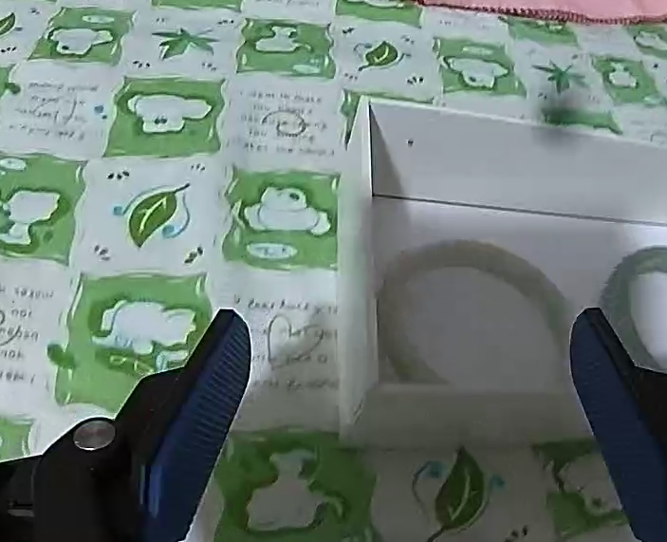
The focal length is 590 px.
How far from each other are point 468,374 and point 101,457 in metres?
0.12

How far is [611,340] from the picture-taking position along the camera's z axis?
0.10 meters

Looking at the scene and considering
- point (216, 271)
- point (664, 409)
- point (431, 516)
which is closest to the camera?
point (664, 409)

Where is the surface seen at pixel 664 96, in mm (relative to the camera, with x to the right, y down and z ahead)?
(188, -95, 283)

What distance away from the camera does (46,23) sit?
0.24 metres

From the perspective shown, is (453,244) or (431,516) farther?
(453,244)

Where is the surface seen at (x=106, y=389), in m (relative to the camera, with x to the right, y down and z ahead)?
(-0.065, 0.035, 0.157)

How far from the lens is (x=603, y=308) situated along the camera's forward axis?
196 mm

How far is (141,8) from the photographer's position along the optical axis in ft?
0.83

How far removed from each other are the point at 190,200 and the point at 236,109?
0.05 m

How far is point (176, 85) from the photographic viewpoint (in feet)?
0.74

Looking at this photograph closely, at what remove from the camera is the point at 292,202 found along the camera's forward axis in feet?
0.67

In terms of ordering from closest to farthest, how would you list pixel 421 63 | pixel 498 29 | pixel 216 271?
pixel 216 271 → pixel 421 63 → pixel 498 29

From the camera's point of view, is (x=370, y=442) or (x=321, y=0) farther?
(x=321, y=0)

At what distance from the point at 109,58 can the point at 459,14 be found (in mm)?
183

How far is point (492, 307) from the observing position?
192 millimetres

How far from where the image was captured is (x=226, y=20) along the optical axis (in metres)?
0.26

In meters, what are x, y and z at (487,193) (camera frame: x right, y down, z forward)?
(0.056, -0.028, 0.205)

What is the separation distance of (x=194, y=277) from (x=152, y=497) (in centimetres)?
11.2

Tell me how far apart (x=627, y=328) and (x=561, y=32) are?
193mm

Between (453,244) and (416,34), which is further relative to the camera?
(416,34)

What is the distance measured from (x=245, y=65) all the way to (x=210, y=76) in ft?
0.06

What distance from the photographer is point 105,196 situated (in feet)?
0.63
